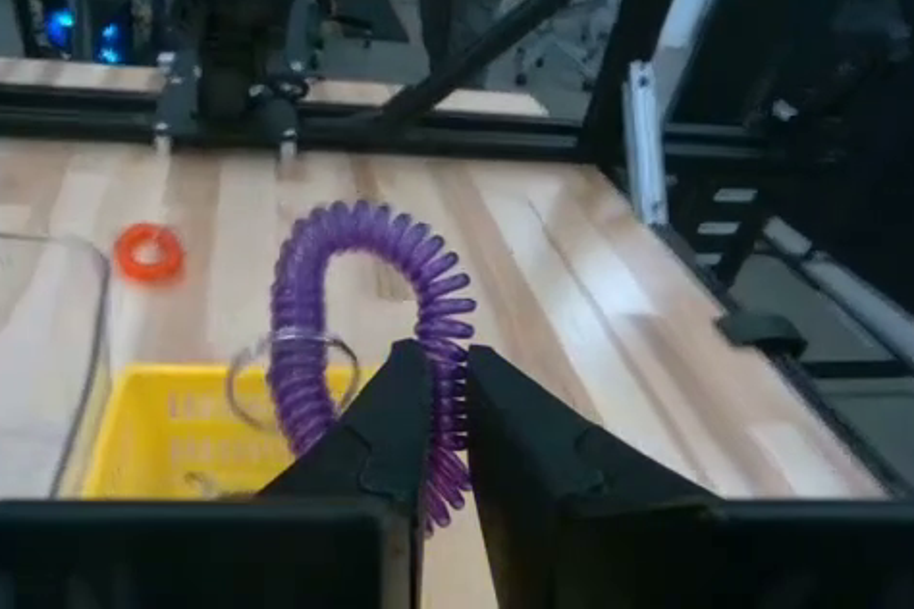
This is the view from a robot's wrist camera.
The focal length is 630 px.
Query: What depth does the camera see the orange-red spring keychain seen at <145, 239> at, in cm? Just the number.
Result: 42.8
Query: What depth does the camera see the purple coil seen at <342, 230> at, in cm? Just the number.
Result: 11.2
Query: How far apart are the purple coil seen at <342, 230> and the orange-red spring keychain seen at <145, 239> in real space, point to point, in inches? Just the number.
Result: 14.0
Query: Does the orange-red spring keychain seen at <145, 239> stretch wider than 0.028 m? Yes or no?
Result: Yes
